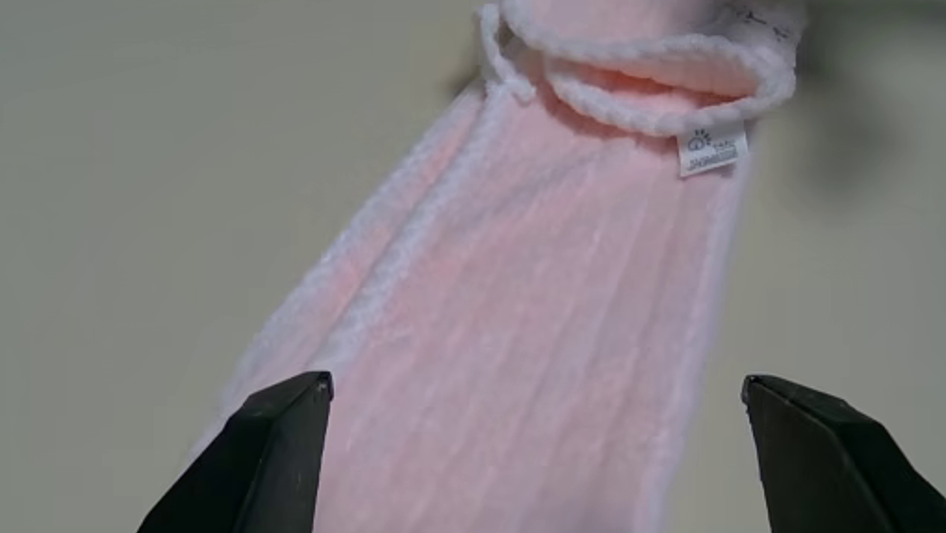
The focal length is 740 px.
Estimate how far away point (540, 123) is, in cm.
30.2
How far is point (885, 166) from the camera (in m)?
0.303
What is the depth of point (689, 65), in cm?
29.6
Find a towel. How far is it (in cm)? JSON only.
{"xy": [525, 337], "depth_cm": 22.7}
